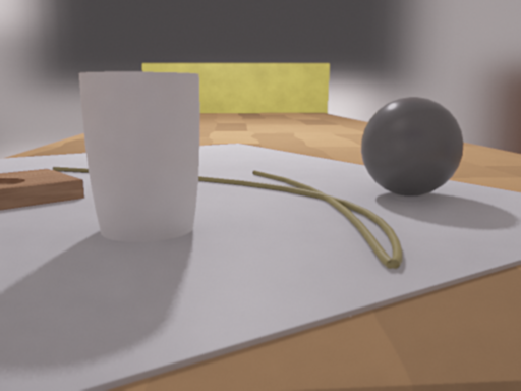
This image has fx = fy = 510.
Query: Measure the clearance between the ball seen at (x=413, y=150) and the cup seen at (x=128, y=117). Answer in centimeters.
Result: 10.4 cm
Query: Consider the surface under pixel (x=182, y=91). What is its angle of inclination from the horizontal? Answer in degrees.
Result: 90 deg
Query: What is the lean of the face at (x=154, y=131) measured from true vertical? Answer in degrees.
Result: 2 deg
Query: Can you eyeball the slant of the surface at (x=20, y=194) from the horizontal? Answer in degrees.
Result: 90 deg
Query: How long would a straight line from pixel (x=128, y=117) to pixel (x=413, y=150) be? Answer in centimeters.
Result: 15.0 cm
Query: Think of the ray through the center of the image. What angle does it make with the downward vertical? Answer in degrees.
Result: 78 deg
